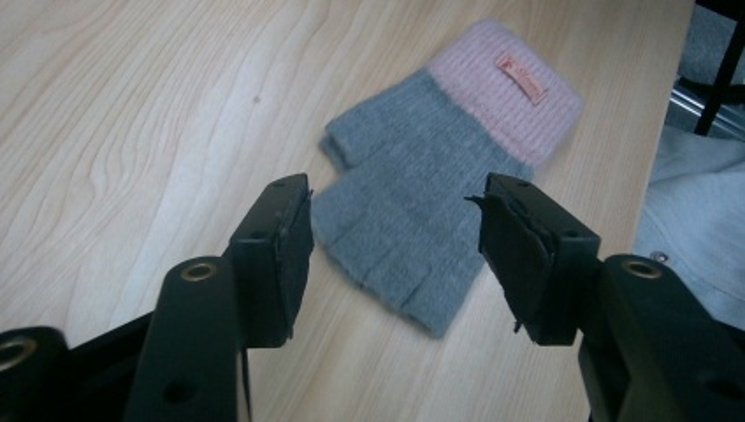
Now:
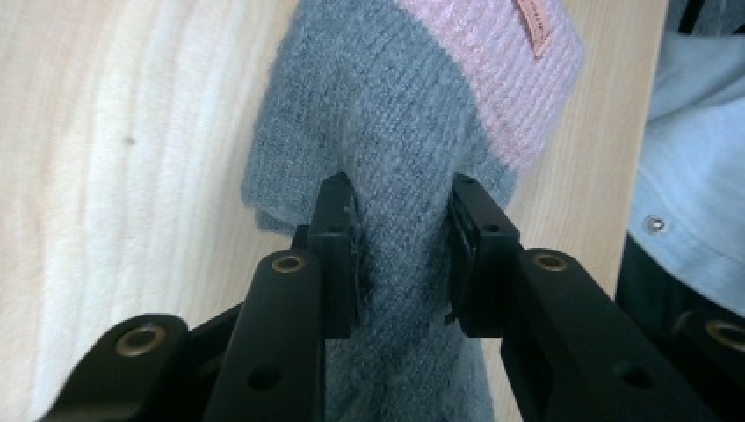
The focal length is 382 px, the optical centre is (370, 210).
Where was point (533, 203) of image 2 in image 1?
hidden
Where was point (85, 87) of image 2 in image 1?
[235, 58]
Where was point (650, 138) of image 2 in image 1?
[658, 190]
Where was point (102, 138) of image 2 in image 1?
[238, 93]
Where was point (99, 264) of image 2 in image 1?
[209, 179]
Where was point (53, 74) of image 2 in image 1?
[216, 47]
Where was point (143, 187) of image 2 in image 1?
[257, 132]
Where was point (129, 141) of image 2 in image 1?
[255, 100]
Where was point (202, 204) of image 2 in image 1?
[298, 154]
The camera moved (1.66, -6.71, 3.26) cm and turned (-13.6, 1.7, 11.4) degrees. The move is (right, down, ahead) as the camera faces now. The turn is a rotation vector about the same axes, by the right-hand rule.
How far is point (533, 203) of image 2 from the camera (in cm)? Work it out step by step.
In image 1: hidden, so can't triangulate
Estimated depth: about 18.0 cm
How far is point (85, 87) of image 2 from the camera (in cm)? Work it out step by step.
In image 1: (235, 58)
Lens distortion: small
With the camera's turn undone = (235, 58) rotated by (13.6, -1.7, -11.4) degrees = (163, -25)
Shift in y = -25 - 87 = -112 px
Pixels from centre = -25 - 210 = -235 px
Depth = (focal length * move down - pixels from centre * move ahead) / shift = (382 * (-6.71) - (-235) * 3.26) / (-112) = (-2563.22 - (-766.1)) / (-112) = -1797.12 / (-112) = 16.0 cm
